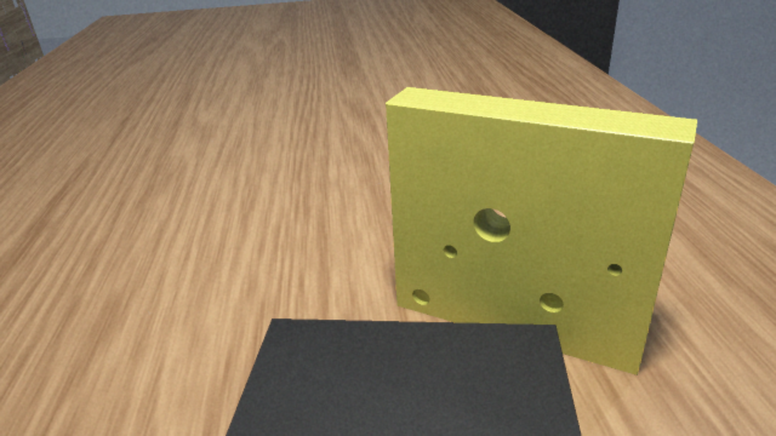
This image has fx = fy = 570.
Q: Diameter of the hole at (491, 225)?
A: 22 millimetres.
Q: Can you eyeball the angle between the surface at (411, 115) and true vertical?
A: 0 deg.
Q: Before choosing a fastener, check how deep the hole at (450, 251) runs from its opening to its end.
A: 6 millimetres.
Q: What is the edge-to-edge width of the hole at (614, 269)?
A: 8 millimetres.
